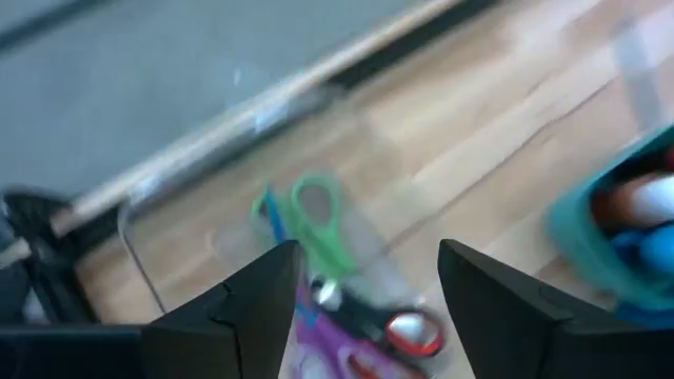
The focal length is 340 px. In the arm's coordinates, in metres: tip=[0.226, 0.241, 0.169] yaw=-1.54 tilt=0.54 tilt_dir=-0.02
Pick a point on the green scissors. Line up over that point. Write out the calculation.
Green scissors: at (310, 211)
Going straight down, the gripper lands at: (346, 256)
Offset right in the picture ~ -0.031 m
Offset up in the picture ~ 0.038 m
Picture right, in the arm's axes = (cos(yaw), sin(yaw)) = (cos(-1.54), sin(-1.54)) = (0.031, -1.000)
Picture up, in the arm's axes = (-sin(yaw), cos(yaw)) = (1.000, 0.031)
Move = offset right * picture right + offset up * picture up = -0.031 * (0.031, -1.000) + 0.038 * (1.000, 0.031) = (0.037, 0.032) m
Target = tip + move = (0.226, 0.241) + (0.037, 0.032) = (0.263, 0.273) m
Length of the move = sqrt(0.037**2 + 0.032**2) = 0.049 m
Lined up already (within 0.02 m)? 0.049 >= 0.02, so no
